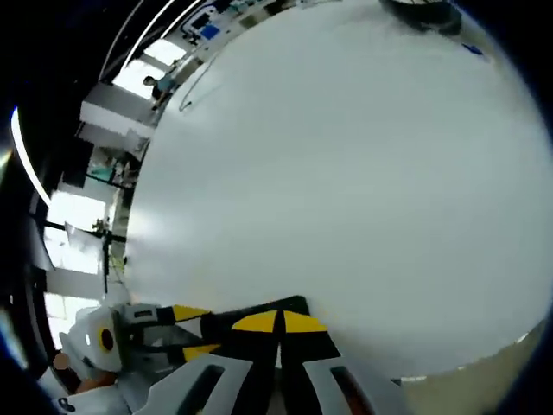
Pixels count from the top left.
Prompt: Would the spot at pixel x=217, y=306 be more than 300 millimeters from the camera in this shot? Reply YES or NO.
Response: NO.

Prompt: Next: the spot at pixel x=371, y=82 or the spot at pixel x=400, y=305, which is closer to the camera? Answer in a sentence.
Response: Of the spot at pixel x=371, y=82 and the spot at pixel x=400, y=305, the lower depth value goes to the spot at pixel x=400, y=305.

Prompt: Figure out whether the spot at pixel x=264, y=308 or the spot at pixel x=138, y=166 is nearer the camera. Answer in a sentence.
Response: Between the spot at pixel x=138, y=166 and the spot at pixel x=264, y=308, the one that comes first in depth is the spot at pixel x=264, y=308.

